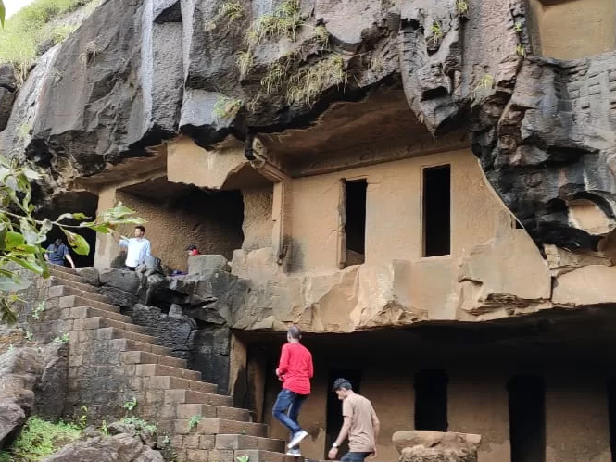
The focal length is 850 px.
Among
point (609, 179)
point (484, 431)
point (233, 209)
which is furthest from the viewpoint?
point (233, 209)

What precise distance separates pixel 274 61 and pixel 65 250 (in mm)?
6032

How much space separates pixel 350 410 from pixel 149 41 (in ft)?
25.0

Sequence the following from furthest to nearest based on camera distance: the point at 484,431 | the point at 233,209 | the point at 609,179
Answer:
the point at 233,209 → the point at 484,431 → the point at 609,179

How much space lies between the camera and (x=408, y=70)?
1035cm

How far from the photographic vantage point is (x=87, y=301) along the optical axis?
37.0 ft

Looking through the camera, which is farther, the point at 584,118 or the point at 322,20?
the point at 322,20

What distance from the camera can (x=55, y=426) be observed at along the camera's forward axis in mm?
9431

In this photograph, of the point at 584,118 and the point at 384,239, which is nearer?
the point at 584,118

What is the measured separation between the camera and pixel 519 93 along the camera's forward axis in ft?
30.6

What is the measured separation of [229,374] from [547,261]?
16.0ft

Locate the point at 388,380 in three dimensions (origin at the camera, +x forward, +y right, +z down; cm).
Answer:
(1362, 126, 237)

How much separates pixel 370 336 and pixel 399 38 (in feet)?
13.7

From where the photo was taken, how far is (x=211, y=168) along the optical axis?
13.1 m

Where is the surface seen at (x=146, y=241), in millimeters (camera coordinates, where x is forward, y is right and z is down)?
(13490, -2599, 163)

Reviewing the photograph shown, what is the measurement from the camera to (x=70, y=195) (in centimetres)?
1569

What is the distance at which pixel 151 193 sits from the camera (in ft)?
49.9

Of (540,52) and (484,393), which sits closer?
(540,52)

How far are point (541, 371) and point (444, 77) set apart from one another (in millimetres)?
5211

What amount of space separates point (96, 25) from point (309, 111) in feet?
17.5

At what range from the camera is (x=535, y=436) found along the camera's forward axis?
1399 centimetres

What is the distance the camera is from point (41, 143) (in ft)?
49.0

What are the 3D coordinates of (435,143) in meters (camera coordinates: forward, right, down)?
(12.01, 1.75, -1.22)
